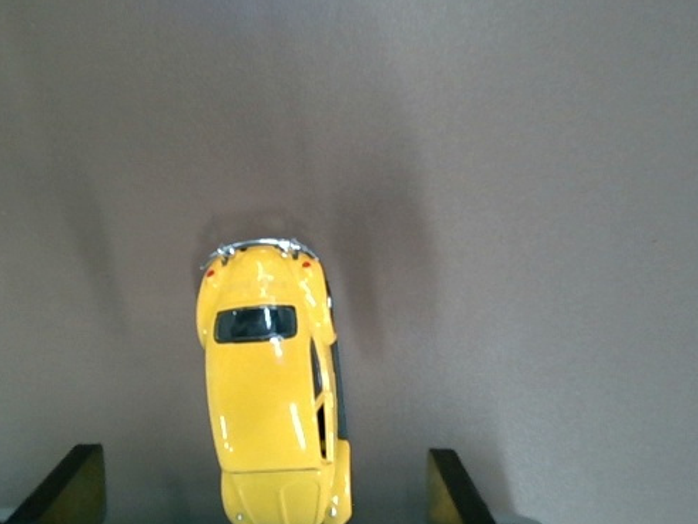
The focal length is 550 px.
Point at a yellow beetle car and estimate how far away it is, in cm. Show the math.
Position in the image: (264, 304)
Opposite edges: (207, 397), (338, 379)
Size in the image = √((338 - 207)² + (397 - 379)²) = 132 px
True size ≈ 4.1 cm
Depth = focal length · true size / size in the image = 550 · 4.1 / 132 = 17.1 cm
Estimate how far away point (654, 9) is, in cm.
17.2
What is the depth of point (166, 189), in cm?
19.6
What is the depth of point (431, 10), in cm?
17.7
